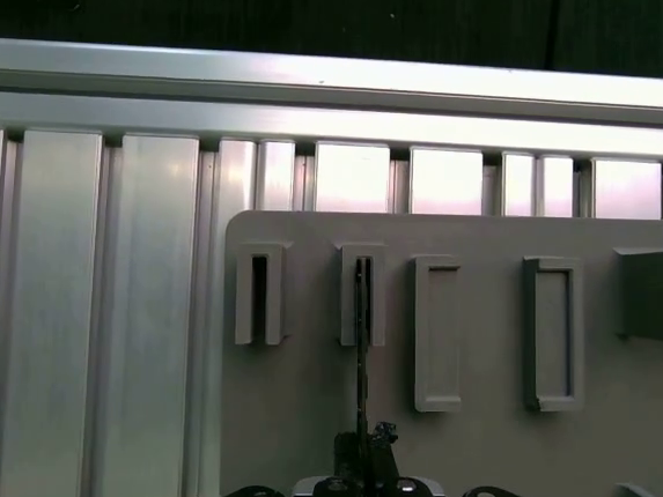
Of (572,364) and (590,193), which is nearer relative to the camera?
(572,364)

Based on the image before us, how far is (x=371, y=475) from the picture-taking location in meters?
0.132

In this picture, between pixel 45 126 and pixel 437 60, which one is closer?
pixel 45 126

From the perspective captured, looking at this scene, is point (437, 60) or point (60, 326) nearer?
point (60, 326)

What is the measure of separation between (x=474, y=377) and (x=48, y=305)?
173 mm

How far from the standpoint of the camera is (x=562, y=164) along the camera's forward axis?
0.196 m

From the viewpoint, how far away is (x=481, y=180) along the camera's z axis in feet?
0.642

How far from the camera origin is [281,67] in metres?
0.191

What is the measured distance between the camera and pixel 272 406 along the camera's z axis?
0.581 feet

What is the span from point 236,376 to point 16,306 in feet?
0.305

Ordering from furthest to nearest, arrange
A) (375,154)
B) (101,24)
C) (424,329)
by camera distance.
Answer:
(101,24), (375,154), (424,329)

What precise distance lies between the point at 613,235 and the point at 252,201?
15.0 centimetres

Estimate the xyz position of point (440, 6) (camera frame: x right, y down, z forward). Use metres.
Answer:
(0.248, -0.551, 1.049)

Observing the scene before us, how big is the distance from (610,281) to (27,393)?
0.787 feet

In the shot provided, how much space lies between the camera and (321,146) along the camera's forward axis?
7.50 inches

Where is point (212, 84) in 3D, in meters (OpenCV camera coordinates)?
(-0.049, -0.067, 0.190)

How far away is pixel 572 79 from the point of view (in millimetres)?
197

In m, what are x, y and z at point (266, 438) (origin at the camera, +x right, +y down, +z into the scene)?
(-0.025, 0.074, 0.176)

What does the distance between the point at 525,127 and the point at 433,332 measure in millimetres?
97

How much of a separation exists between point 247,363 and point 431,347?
7.1cm

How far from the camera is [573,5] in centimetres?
108.2

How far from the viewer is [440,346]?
0.171 meters

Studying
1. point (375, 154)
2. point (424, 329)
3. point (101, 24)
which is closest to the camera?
point (424, 329)
